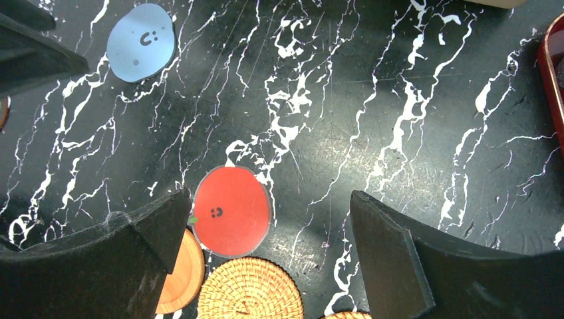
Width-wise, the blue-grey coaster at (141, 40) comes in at 87 mm.
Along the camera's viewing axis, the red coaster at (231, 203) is 279 mm out.
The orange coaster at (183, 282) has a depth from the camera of 275 mm.
